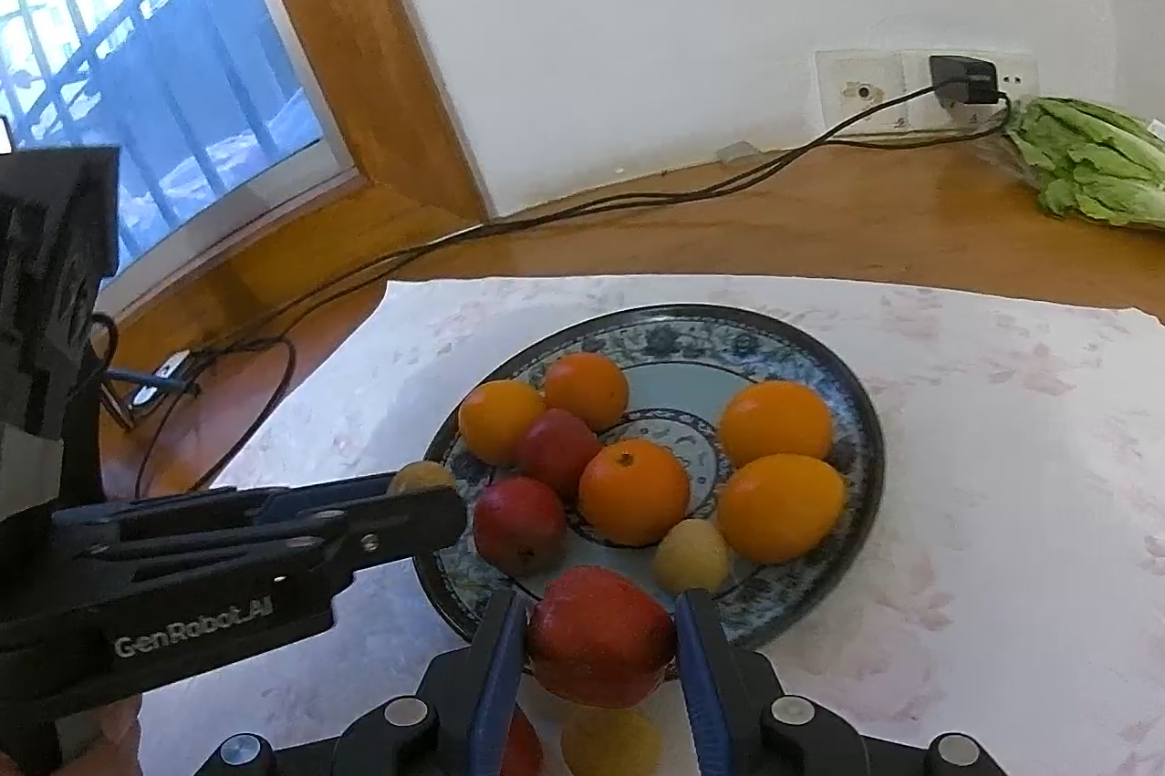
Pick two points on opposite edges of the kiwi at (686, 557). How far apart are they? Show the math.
Physical size: about 2.2 cm
Edges: (654, 557), (729, 557)
Apparent size = 729 - 654 = 75 px
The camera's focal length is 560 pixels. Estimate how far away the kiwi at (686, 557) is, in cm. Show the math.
Distance = focal length * physical size / apparent size = 560 * 2.2 / 75 = 16.4 cm
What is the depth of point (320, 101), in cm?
40.7
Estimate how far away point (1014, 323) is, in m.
0.217
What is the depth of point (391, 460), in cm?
26.6
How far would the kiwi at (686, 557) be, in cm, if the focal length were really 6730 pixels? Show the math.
Distance = focal length * physical size / apparent size = 6730 * 2.2 / 75 = 197.4 cm
